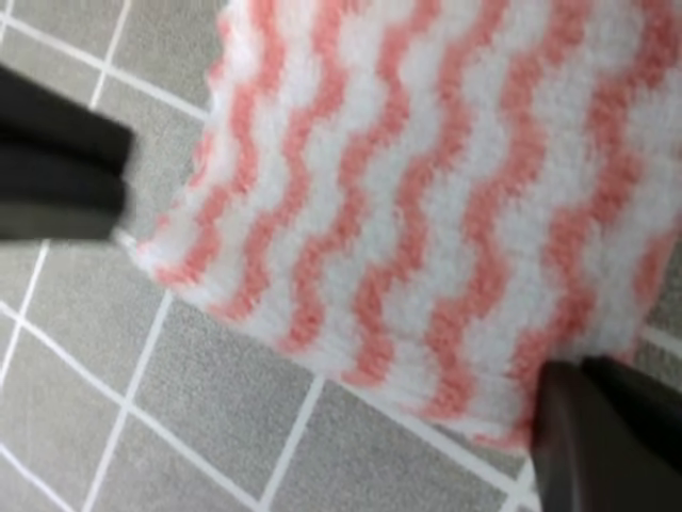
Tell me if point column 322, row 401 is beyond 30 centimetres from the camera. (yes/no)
No.
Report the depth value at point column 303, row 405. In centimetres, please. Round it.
14 centimetres.
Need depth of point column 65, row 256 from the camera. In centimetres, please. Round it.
17 centimetres.
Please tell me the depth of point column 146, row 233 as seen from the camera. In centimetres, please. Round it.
16 centimetres.
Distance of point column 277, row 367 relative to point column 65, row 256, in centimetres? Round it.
7 centimetres.
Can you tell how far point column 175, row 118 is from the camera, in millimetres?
159 millimetres.
